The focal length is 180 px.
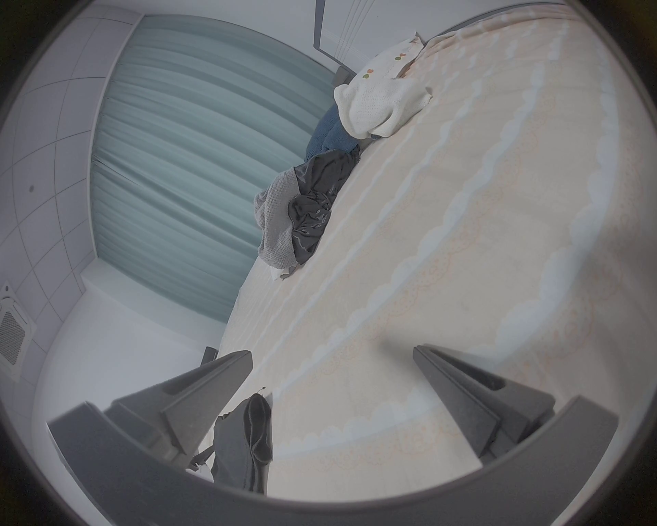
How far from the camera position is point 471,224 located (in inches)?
3.58

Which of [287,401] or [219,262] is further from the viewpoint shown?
[219,262]

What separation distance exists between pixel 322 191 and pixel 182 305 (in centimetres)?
302.4

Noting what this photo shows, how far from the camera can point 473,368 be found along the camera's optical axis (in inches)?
2.37

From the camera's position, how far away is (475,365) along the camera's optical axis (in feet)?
0.199

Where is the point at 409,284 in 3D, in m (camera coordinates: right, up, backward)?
(0.057, -0.014, -0.117)

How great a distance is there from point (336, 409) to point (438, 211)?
171mm

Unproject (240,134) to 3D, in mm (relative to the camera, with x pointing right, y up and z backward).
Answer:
(-709, 1042, -1149)

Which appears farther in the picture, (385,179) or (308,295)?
(308,295)

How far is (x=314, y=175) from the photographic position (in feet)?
1.071

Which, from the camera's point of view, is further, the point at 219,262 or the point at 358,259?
the point at 219,262

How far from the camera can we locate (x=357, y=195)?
264mm

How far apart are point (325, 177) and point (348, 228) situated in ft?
0.533

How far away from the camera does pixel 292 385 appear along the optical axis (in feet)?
0.589

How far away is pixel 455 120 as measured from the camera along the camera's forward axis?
0.130 metres

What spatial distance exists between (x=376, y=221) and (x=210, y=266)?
2.223 metres

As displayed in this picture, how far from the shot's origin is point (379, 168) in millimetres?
234

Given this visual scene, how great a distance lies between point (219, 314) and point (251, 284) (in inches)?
78.18

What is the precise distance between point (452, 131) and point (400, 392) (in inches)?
8.97

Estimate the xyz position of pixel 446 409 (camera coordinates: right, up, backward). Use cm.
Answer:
(5.7, -7.0, -6.1)

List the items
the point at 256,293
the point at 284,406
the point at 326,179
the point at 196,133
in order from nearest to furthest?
the point at 284,406, the point at 326,179, the point at 256,293, the point at 196,133

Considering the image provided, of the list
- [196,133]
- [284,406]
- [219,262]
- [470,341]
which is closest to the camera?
[470,341]

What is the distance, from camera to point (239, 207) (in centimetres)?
152.4
